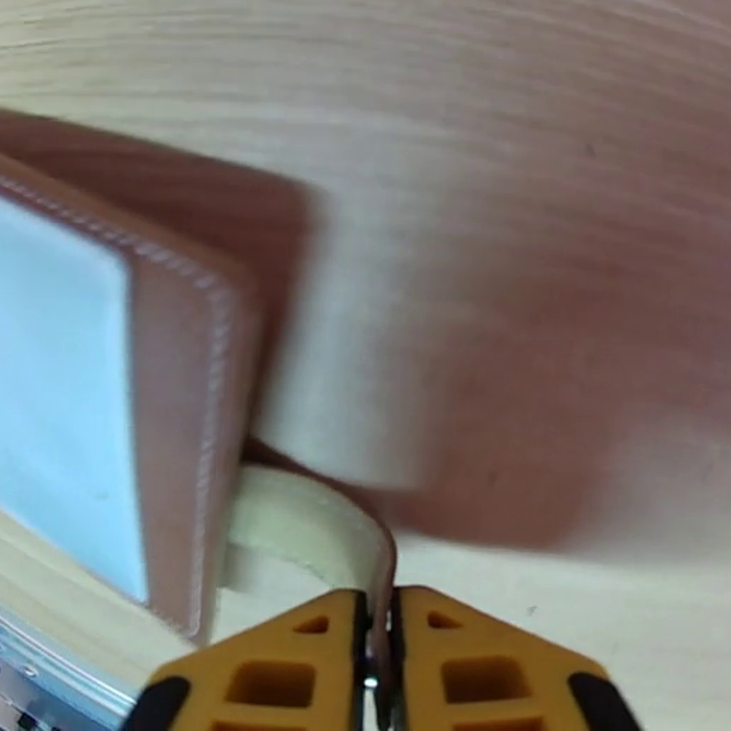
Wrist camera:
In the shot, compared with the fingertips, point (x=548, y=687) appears lower.
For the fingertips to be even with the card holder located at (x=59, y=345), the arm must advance 1.4 centimetres.
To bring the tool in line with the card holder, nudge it left.
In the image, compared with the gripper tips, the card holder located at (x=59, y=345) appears higher.
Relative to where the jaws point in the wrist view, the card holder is 4.3 centimetres up.
